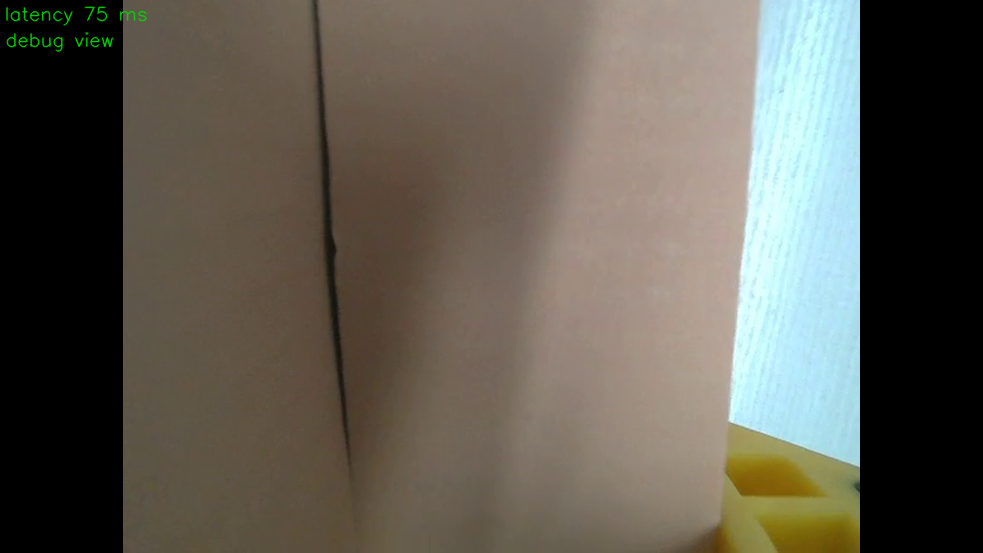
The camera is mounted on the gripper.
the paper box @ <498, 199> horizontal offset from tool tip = left 0.004m
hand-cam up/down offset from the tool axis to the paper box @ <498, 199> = up 0.055m
